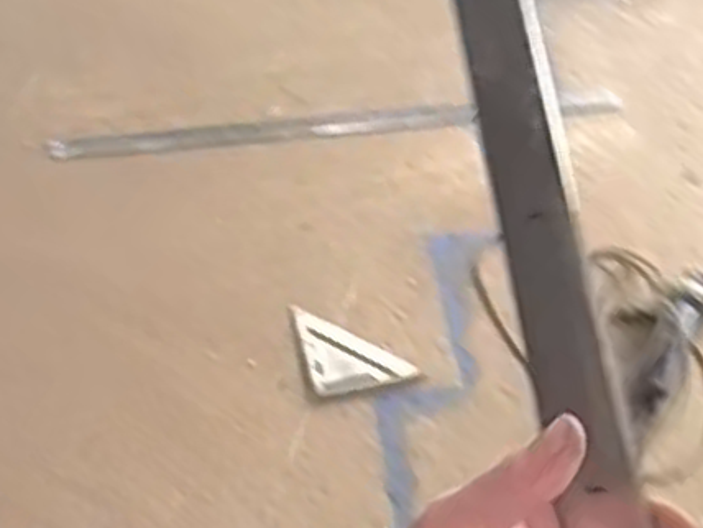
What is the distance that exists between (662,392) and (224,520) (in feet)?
2.209

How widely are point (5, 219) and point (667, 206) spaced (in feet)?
3.686

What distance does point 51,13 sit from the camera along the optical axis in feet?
6.715

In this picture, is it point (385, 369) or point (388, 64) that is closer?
point (385, 369)

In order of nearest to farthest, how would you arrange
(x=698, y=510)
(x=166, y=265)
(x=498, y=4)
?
(x=498, y=4), (x=698, y=510), (x=166, y=265)

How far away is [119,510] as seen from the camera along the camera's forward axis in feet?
5.099

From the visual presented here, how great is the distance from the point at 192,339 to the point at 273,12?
30.38 inches

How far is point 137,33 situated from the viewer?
209.5 cm

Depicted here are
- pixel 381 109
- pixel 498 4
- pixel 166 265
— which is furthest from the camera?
pixel 381 109

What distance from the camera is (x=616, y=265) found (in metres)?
1.763

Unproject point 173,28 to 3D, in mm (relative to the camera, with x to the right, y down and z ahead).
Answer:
(-344, -453, 2109)

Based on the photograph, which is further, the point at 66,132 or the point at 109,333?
the point at 66,132

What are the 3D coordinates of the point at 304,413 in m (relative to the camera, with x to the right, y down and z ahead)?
(-0.071, 0.227, 1.651)

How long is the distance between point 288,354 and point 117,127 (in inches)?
21.00

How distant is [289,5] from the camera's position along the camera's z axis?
2.174 m

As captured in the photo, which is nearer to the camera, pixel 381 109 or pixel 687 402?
pixel 687 402

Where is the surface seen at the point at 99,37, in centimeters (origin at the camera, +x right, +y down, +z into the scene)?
(-47.7, -42.9, 206.4)

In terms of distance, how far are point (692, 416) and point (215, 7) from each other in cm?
118.1

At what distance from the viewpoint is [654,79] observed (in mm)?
1981

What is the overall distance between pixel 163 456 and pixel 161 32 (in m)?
0.888

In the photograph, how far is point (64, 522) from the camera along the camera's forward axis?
5.039ft

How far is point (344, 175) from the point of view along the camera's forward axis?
1843mm

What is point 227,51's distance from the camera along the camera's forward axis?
83.50 inches
